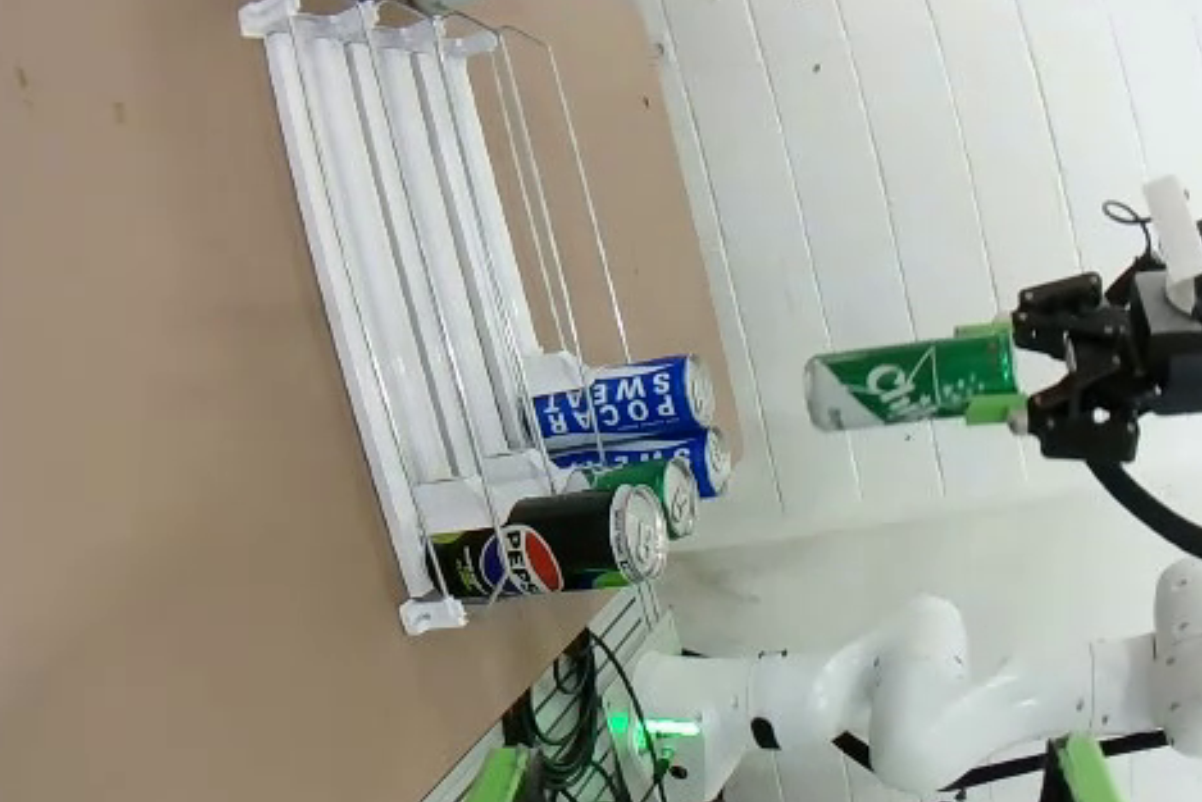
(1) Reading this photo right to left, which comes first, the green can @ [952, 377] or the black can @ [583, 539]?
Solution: the green can
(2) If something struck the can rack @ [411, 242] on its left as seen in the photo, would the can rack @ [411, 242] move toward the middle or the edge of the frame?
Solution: the middle
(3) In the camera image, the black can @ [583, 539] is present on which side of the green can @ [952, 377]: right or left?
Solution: left
